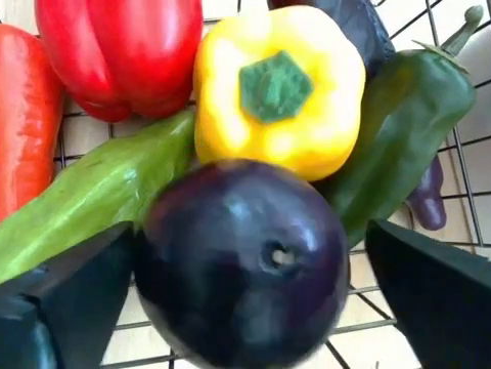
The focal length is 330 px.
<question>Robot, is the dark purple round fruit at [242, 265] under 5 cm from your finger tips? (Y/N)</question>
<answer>Y.</answer>
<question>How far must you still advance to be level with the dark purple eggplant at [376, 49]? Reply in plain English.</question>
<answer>Approx. 6 cm.</answer>
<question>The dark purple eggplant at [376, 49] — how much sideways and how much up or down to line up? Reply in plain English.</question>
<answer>6 cm right and 6 cm up to line up with the dark purple eggplant at [376, 49].</answer>
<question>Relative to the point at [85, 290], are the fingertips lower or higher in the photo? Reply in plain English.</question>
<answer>In the photo, the fingertips appear higher than the point at [85, 290].</answer>
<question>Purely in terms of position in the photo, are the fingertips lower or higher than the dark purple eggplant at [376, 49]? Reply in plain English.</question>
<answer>In the photo, the fingertips appear lower than the dark purple eggplant at [376, 49].</answer>
